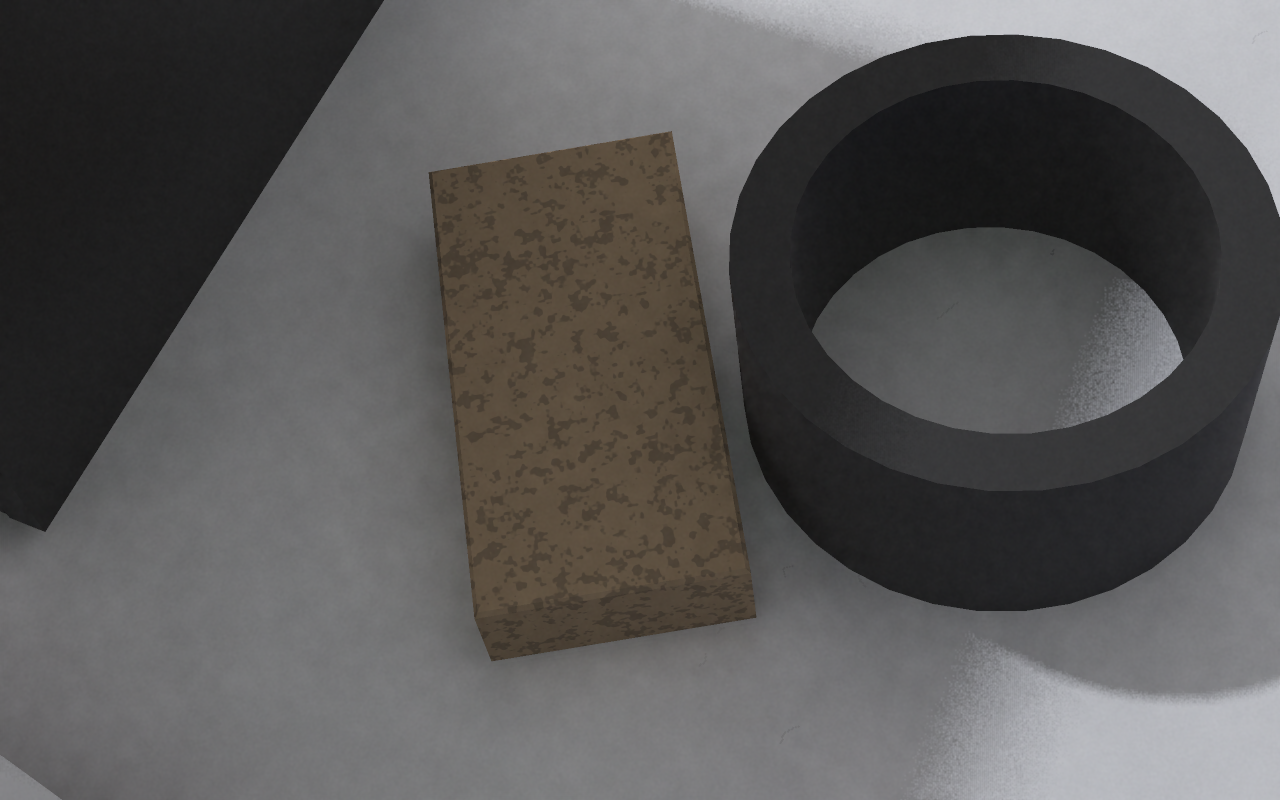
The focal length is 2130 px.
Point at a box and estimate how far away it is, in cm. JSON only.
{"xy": [585, 401], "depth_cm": 40.3}
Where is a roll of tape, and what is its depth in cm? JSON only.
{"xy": [1019, 168], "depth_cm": 42.0}
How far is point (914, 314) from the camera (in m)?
0.43
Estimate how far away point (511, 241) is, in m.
0.42
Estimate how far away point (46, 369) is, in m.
0.41
